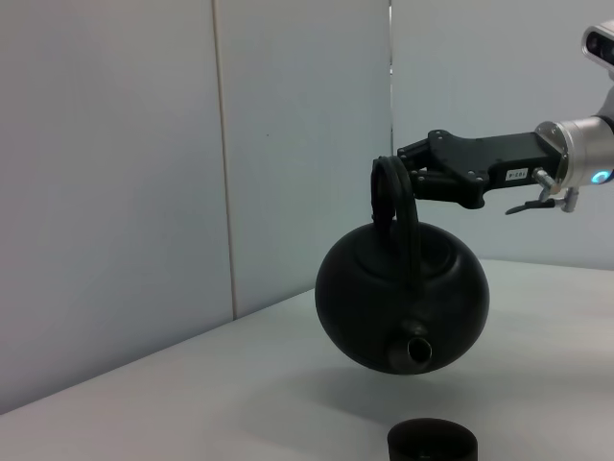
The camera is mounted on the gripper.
Pixel (284, 146) vs the teacup at pixel (432, 443): how much deeper into the scene is the first? Use a full sentence. Don't guess: give 'missing' if it isn't shown. -> The distance from the camera to pixel (284, 146) minus the distance to the teacup at pixel (432, 443) comes out to 378 mm.
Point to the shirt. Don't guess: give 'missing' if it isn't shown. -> missing
which is deeper pixel (322, 38) or the teapot at pixel (403, 299)
Use a full sentence. Don't guess: give 'missing' if it isn't shown. -> Ranking pixel (322, 38) and the teapot at pixel (403, 299) by depth, the farther comes out as pixel (322, 38).
Looking at this photo, what's the depth of pixel (470, 34)? Tell me briefly. -> The picture puts pixel (470, 34) at a depth of 869 mm.
